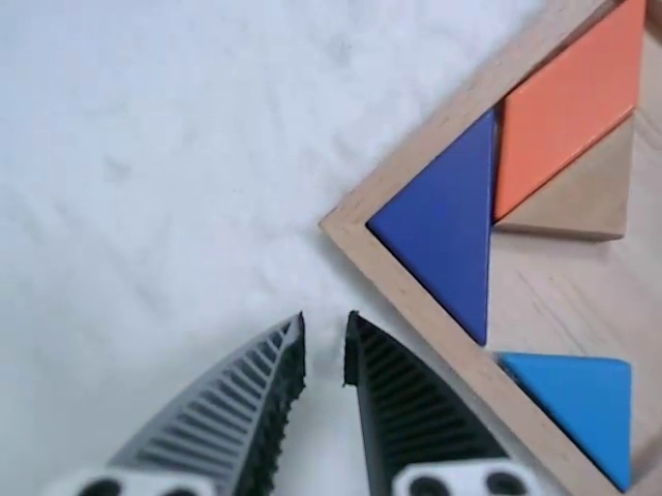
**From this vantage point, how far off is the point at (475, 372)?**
12.9 centimetres.

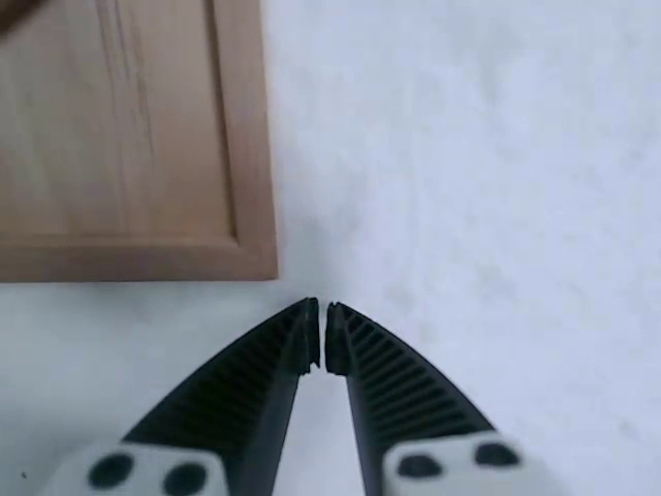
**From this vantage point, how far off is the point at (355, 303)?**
13.2 centimetres.

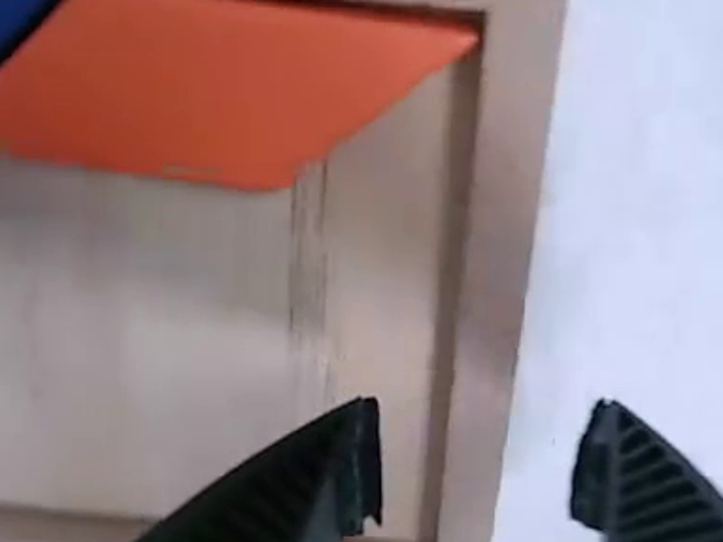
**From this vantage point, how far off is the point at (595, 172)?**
12.0 centimetres.

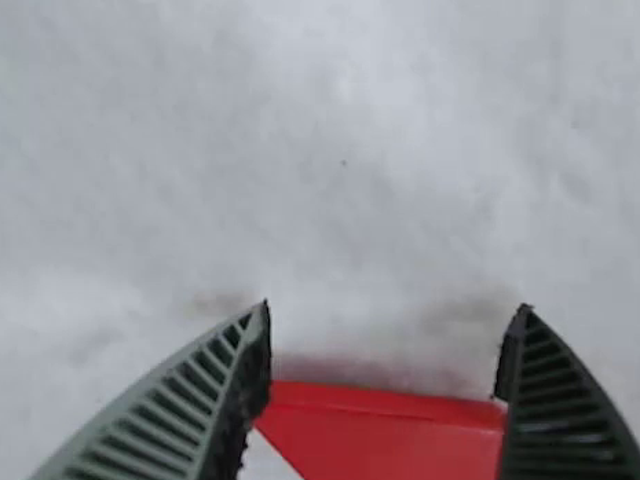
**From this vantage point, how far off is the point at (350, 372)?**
12.7 centimetres.

